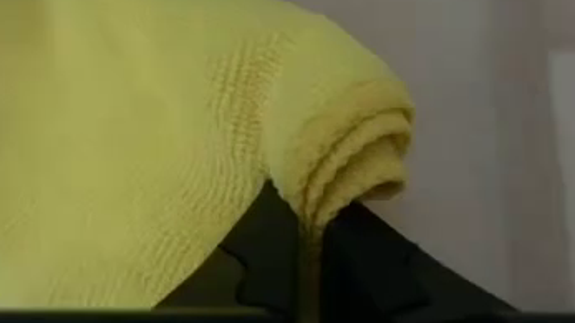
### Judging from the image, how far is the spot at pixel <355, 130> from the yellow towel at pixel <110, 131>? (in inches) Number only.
3.2

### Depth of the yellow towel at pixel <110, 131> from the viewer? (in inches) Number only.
6.0

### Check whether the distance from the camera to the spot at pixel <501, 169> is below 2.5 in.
Nope.

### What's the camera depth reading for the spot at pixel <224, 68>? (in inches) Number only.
5.2

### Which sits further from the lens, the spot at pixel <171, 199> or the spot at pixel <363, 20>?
spot at pixel <363, 20>

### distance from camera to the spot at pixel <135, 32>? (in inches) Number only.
5.9

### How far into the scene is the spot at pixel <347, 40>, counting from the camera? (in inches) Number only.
4.7

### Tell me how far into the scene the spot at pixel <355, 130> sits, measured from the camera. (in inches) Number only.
4.0

